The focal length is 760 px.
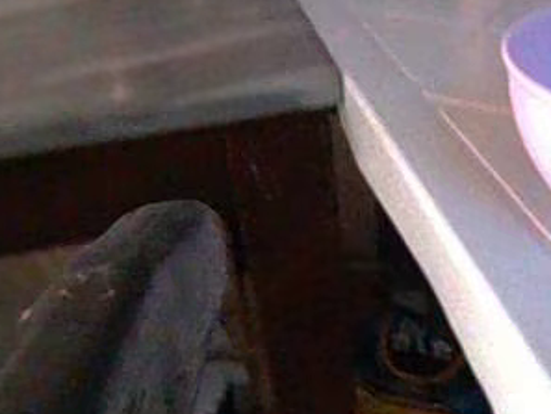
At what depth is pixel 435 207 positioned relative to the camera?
27.6cm

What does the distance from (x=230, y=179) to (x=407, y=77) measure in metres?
0.12

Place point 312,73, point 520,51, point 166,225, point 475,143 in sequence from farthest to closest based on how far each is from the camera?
point 312,73, point 475,143, point 520,51, point 166,225

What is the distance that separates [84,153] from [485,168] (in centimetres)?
21.3

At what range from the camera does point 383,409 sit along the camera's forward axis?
842mm

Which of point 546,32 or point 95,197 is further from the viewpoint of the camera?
point 95,197

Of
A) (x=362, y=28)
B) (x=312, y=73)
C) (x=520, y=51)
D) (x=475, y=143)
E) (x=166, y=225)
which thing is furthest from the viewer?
(x=362, y=28)

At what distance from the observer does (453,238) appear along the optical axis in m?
0.26

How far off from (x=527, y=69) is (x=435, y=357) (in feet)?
2.19

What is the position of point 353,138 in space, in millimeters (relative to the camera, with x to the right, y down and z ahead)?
(41, -35, 390)

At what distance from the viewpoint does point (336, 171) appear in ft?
1.49

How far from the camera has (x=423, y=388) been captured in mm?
844

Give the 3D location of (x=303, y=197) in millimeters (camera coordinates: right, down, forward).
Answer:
(17, -6, 458)

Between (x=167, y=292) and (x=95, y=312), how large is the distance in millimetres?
12

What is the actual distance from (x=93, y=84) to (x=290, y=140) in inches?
4.37

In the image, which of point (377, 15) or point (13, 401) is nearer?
point (13, 401)

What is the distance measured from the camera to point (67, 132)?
1.308 feet

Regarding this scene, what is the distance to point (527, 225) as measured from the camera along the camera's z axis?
0.26 m

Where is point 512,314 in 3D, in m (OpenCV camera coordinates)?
(0.071, 0.032, 0.218)

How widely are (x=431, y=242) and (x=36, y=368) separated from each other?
0.735 feet

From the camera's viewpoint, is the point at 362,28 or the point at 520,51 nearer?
the point at 520,51

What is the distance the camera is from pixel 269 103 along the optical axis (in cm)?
40.4

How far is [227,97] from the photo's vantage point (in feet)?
1.32
